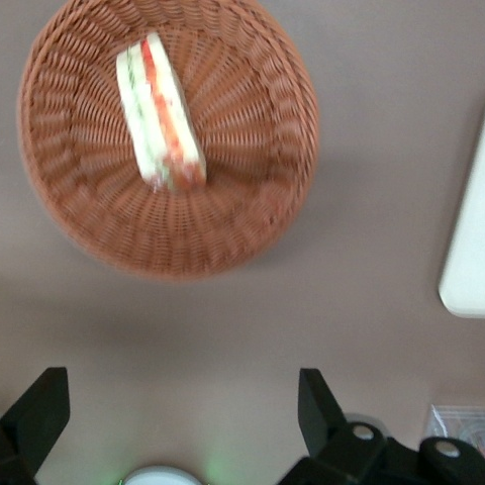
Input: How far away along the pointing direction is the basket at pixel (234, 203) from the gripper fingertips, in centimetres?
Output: Along the gripper's pointing direction, the basket at pixel (234, 203) lies ahead of the fingertips by 29.8cm.
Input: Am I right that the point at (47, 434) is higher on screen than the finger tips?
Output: No.
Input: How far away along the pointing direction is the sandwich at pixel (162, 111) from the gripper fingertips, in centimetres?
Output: Along the gripper's pointing direction, the sandwich at pixel (162, 111) lies ahead of the fingertips by 19.8cm.
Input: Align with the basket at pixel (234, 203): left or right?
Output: To grasp the basket at pixel (234, 203), the jaws have to slide right.
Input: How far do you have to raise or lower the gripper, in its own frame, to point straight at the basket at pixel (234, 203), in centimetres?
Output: The gripper's vertical error to the basket at pixel (234, 203), expressed in its own frame, is 5.4cm up.
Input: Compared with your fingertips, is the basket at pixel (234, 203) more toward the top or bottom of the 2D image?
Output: The basket at pixel (234, 203) is nearer the top of the 2D image than the fingertips.
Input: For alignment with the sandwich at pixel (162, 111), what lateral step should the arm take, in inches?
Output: To line the gripper up with the sandwich at pixel (162, 111), it needs to move 1.3in left.
